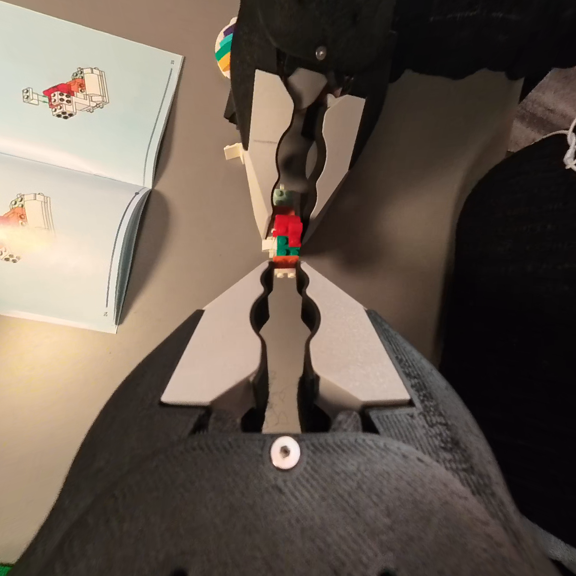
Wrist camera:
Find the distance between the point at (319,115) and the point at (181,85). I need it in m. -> about 0.144 metres
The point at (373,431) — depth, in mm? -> about 61 millimetres
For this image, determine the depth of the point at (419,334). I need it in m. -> about 0.235 metres
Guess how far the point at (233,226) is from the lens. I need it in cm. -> about 21.6 centimetres
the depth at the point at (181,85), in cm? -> about 21.6 centimetres
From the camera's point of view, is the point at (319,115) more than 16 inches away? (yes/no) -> no
